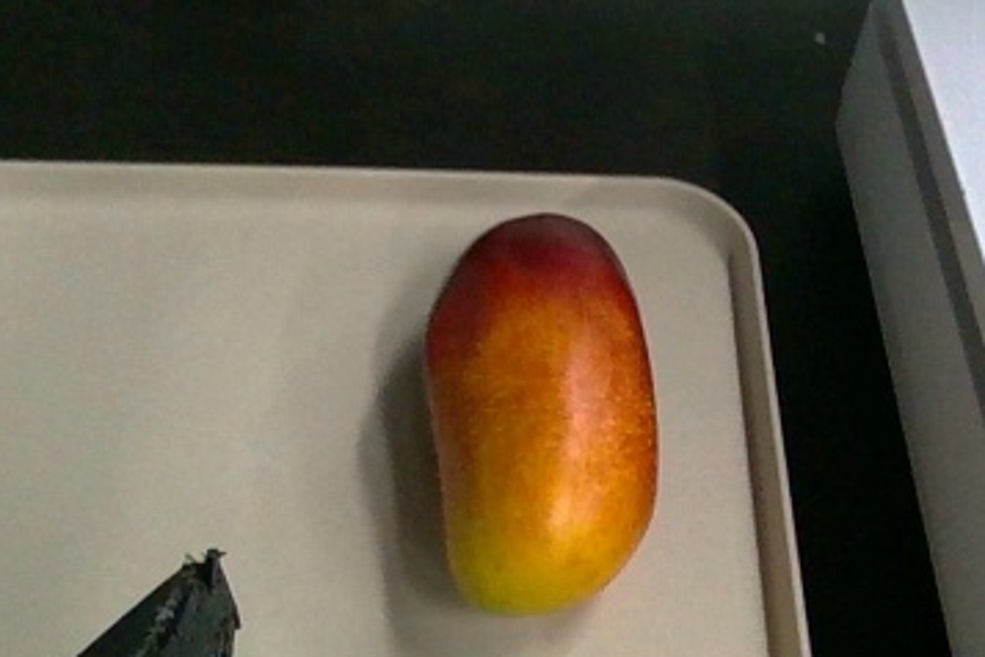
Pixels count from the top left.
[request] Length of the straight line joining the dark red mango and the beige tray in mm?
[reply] ~147 millimetres
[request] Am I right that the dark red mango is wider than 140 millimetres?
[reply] no
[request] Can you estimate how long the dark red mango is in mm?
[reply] ~107 millimetres
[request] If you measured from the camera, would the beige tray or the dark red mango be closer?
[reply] the dark red mango
